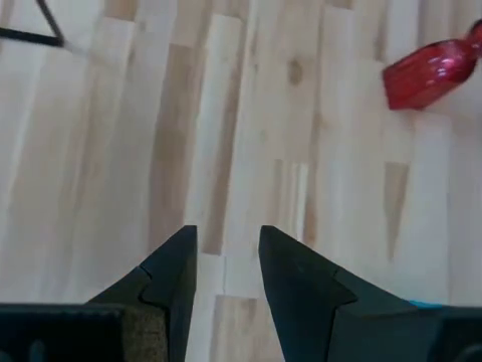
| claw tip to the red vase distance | 14 inches |
